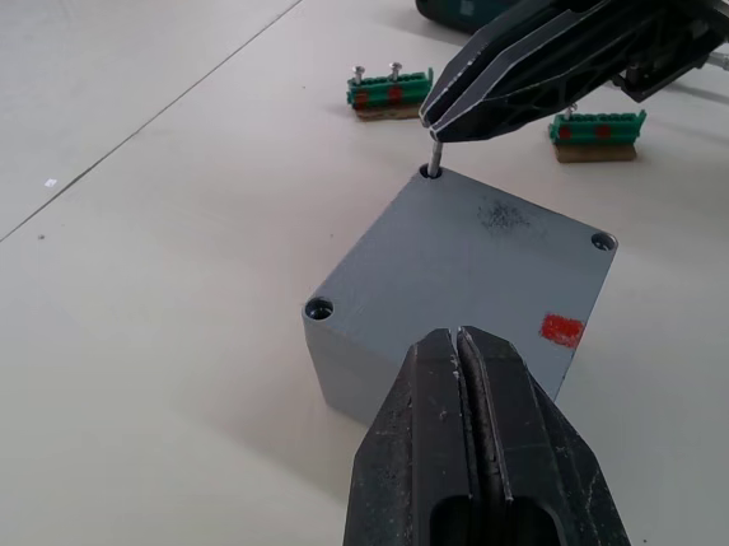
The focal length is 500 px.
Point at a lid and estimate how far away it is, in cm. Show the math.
Pixel: (472, 255)
Opposite edges: (354, 245), (580, 335)
Apparent size = sqrt((580 - 354)^2 + (335 - 245)^2) = 243 px
Physical size: about 7.1 cm
Distance = focal length * physical size / apparent size = 500 * 7.1 / 243 = 14.6 cm
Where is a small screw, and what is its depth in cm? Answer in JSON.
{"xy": [434, 161], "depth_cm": 16.9}
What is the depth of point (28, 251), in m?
0.215
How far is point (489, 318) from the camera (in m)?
0.139
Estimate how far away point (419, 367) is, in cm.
7.6
